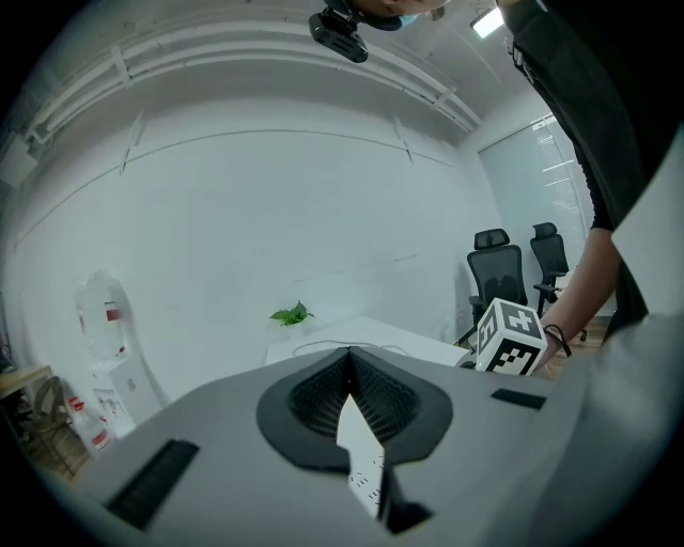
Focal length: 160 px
Depth-wise, of the spot at [339, 283] and the spot at [247, 280], the nearer is the spot at [247, 280].
From the lens, the spot at [291, 301] is about 891 mm away.
Of the two, the spot at [263, 363] and the spot at [301, 123], the one nearest the camera is the spot at [263, 363].
The distance from the camera to the spot at [352, 280] is 1045 mm.
